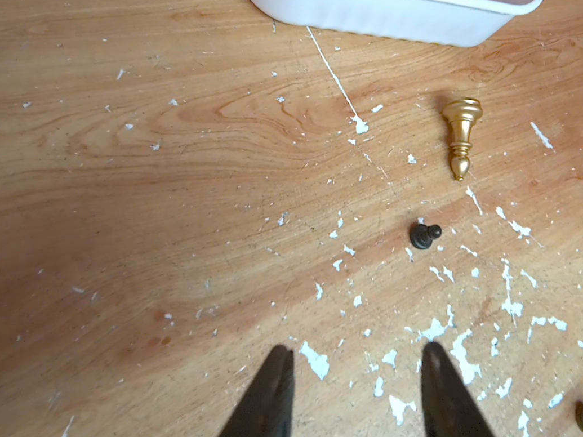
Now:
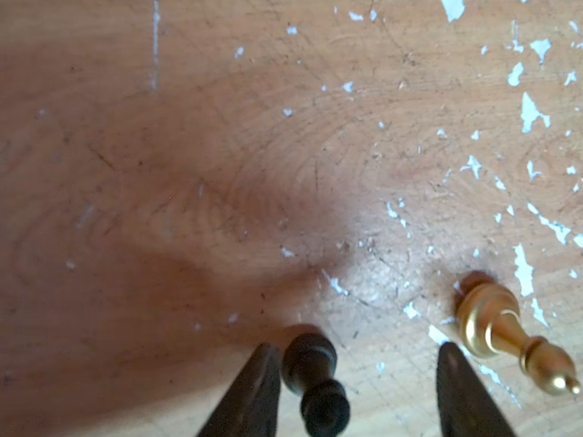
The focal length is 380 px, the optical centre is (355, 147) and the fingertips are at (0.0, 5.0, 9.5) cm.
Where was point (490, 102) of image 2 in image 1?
[367, 417]
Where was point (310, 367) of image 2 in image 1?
out of view
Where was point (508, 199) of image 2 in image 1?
out of view
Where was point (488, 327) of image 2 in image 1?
out of view
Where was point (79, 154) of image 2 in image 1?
out of view
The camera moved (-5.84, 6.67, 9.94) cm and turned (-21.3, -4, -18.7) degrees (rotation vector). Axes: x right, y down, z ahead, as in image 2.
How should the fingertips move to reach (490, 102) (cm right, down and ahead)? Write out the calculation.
In image 1: (367, 417)
Lens distortion: small
Without the rotation = (367, 417) rotated by (21.3, 4, 18.7) degrees = (337, 240)
Shift in x = 337 - 490 = -153 px
Pixels from centre = 337 - 355 = -18 px
Depth = (focal length × move right - pixels from centre × move ahead) / shift = (380 × (-5.84) - (-18) × 9.94) / (-153) = (-2219.2 - (-178.92)) / (-153) = -2040.28 / (-153) = 13.3 cm
Right of the camera = (x - centre x) × depth / focal length = (490 - 355) × 13.3 / 380 = 4.7 cm
Down from the camera = (y - centre y) × depth / focal length = (102 - 147) × 13.3 / 380 = -1.6 cm
Offset = (right, down, depth) - fingertips = (4.7, -1.6, 13.3) - (0.0, 5.0, 9.5) = (4.7, -6.6, 3.8) cm
Between the fingers? no
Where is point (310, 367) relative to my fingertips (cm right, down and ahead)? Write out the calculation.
In image 1: out of view, so can't triangulate
Depth by eye ≈ 11.0 cm
Right of the camera ≈ -1.3 cm
Down from the camera ≈ 6.0 cm
Offset = (right, down, depth) - fingertips = (-1.3, 6.0, 11.0) - (0.0, 5.0, 9.5) = (-1.3, 1.0, 1.5) cm
Between the fingers? maybe
